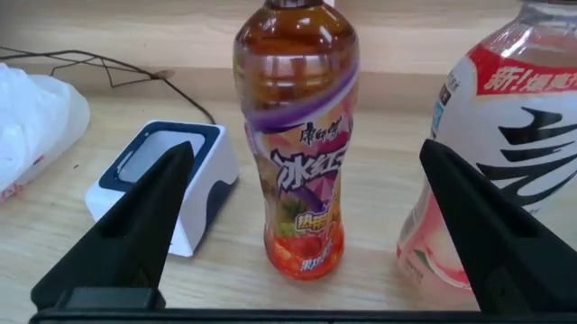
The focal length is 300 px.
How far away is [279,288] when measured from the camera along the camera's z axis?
0.236 m

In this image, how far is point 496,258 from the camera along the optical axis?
0.257 feet

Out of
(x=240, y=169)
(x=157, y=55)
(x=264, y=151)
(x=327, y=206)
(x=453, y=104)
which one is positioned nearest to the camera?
(x=453, y=104)

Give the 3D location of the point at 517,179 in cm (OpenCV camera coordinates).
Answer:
(9.7, 0.7, 12.4)

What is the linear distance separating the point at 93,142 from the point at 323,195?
384mm

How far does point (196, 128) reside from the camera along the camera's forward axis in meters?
0.294

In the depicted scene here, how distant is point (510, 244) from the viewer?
0.242ft

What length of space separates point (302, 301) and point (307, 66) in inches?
7.13

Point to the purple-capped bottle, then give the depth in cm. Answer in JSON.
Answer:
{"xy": [293, 135], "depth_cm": 14.0}

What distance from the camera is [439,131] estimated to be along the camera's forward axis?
143mm

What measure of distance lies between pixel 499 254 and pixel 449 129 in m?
0.073

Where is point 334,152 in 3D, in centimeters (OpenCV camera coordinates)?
(2.5, -0.5, 15.5)

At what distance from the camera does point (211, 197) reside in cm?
27.0

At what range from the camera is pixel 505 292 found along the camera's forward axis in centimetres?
7.5

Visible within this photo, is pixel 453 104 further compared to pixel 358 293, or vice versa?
pixel 358 293

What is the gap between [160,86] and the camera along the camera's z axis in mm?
541

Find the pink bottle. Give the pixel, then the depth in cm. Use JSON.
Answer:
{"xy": [505, 180], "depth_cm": 12.6}

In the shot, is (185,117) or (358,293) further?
(185,117)

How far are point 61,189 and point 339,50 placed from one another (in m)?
0.368
